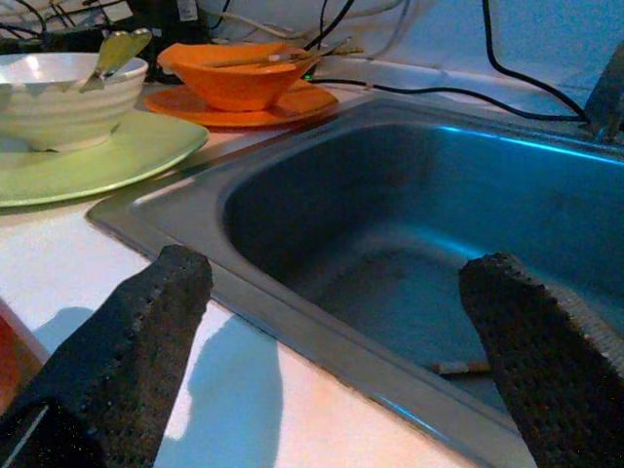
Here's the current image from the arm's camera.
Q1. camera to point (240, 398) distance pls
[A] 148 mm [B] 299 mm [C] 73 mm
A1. [A]

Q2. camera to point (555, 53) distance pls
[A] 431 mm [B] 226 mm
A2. [A]

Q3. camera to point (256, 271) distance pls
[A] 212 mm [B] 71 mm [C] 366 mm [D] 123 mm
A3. [A]

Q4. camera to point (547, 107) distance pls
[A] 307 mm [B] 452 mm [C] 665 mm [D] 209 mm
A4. [B]

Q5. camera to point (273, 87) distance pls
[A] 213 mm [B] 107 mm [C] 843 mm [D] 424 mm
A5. [D]

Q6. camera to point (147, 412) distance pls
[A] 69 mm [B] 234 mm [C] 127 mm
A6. [A]

